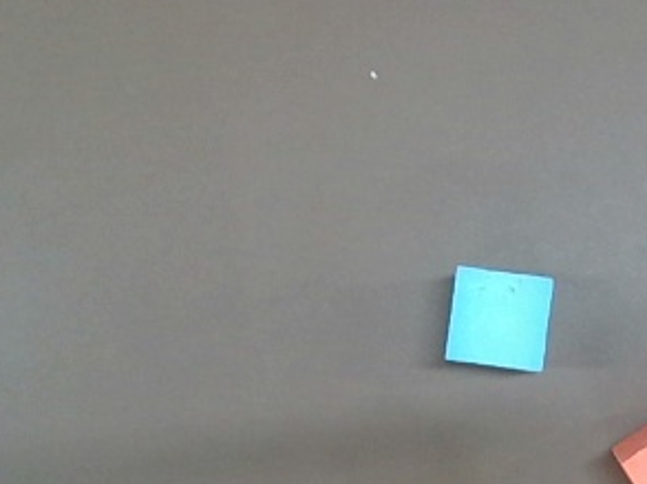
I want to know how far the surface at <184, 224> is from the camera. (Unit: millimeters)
That's 622 mm.
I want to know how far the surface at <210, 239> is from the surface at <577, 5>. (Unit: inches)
Straight line: 11.8 in.
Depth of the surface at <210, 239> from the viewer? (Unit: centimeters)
The depth is 61.7 cm.
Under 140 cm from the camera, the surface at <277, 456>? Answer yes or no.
Yes
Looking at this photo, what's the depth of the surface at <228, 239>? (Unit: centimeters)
61.5 cm from the camera.
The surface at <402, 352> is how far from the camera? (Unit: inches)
Roughly 23.0 in.
